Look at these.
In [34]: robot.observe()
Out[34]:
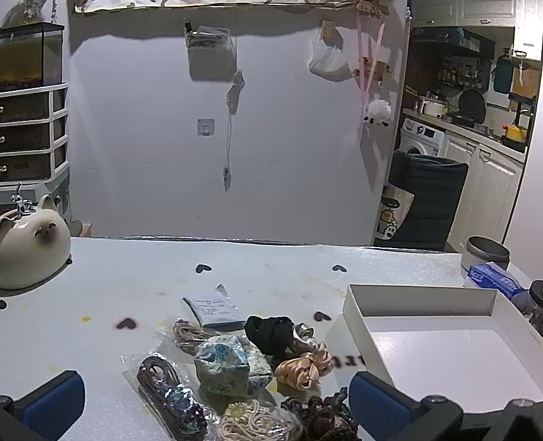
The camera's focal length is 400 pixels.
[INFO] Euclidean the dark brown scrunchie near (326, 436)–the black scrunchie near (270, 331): 17 cm
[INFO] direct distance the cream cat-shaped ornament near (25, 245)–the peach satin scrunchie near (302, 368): 46 cm
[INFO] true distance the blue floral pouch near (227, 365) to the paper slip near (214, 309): 18 cm
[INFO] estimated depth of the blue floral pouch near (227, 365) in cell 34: 41 cm
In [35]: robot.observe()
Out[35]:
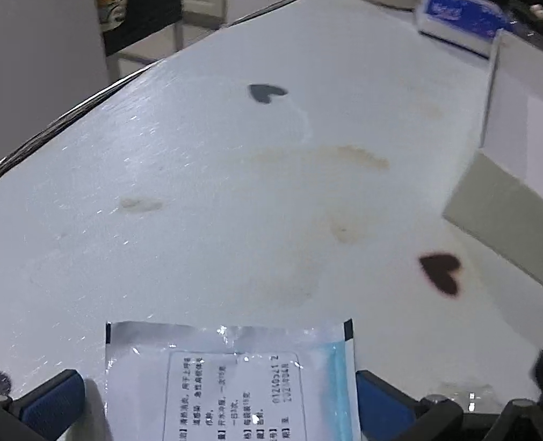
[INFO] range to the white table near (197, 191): 21 cm
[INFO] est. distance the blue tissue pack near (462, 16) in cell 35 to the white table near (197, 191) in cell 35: 40 cm
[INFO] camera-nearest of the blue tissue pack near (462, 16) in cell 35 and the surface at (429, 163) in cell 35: The surface at (429, 163) in cell 35
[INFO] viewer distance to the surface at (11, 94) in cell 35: 74 cm
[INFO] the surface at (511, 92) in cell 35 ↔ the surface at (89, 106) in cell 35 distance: 41 cm
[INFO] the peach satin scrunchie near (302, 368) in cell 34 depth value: 45 cm
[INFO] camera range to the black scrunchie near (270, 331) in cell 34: 49 cm
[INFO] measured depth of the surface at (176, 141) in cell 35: 24 cm
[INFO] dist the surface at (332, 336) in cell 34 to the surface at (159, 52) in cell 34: 106 cm
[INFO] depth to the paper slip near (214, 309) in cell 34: 58 cm
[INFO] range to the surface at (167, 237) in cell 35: 19 cm
